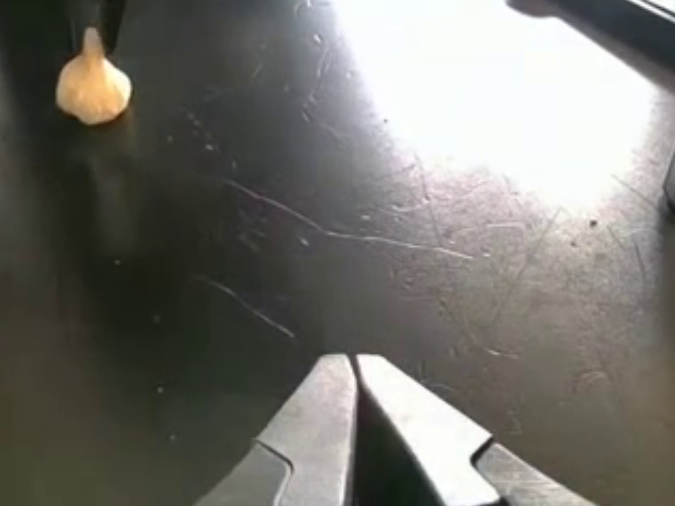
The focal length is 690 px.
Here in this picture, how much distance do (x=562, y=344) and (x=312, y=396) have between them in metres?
0.187

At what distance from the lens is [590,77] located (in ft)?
1.421

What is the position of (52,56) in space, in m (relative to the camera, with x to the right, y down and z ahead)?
(-0.166, -0.114, 0.393)

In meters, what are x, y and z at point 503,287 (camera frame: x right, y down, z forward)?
(0.064, 0.013, 0.274)

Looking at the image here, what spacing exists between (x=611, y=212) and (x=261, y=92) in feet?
0.619

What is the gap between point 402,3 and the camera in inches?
19.83

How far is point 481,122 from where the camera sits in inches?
14.77

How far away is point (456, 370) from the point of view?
9.41 inches

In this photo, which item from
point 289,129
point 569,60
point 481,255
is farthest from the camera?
point 569,60

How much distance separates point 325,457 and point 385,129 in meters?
0.303

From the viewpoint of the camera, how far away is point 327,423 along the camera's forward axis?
79 mm

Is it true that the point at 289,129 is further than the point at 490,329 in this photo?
Yes

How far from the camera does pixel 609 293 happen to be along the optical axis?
10.94 inches

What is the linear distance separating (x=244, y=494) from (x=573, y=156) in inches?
12.88

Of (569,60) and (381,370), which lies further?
(569,60)

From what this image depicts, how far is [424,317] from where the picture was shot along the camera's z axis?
257 millimetres

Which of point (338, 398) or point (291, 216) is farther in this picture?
point (291, 216)

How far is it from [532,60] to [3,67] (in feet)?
1.037

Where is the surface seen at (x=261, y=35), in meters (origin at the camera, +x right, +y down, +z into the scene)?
(-0.049, -0.138, 0.440)

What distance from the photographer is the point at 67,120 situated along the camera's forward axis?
340 millimetres

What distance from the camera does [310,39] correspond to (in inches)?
17.35

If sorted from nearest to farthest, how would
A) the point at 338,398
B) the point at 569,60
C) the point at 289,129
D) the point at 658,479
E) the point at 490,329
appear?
the point at 338,398
the point at 658,479
the point at 490,329
the point at 289,129
the point at 569,60

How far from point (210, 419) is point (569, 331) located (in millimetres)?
134
